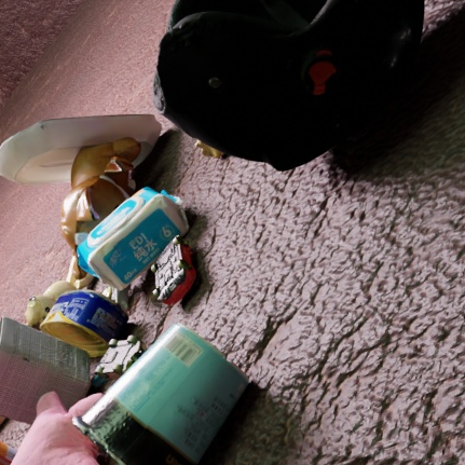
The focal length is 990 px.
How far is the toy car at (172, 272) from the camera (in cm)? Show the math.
Edge pixels: (175, 238), (175, 304)
Actual span: about 7.2 cm
Span in the image = 304 - 238 = 66 px
Depth = focal length * actual span / span in the image = 990 * 7.2 / 66 = 108.0 cm
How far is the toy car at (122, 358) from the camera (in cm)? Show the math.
Edge pixels: (136, 336), (99, 376)
Actual span: about 5.8 cm
Span in the image = sqrt((136 - 99)^2 + (376 - 336)^2) = 54 px
Depth = focal length * actual span / span in the image = 990 * 5.8 / 54 = 106.3 cm
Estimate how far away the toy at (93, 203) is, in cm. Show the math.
Edge pixels: (115, 139), (79, 287)
Actual span: about 20.5 cm
Span in the image = sqrt((115 - 79)^2 + (287 - 139)^2) = 152 px
Depth = focal length * actual span / span in the image = 990 * 20.5 / 152 = 133.5 cm
